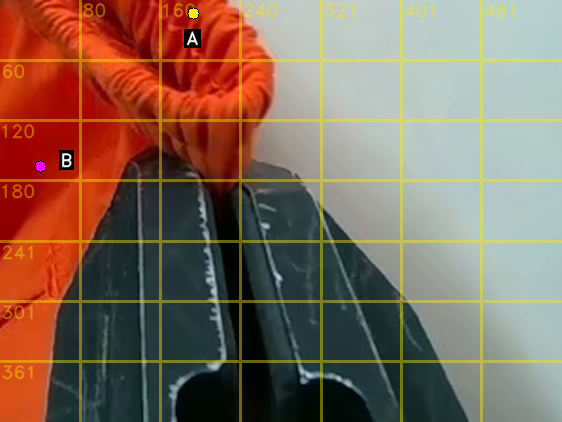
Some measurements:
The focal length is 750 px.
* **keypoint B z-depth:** 6.5 inches
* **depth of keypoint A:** 3.4 inches
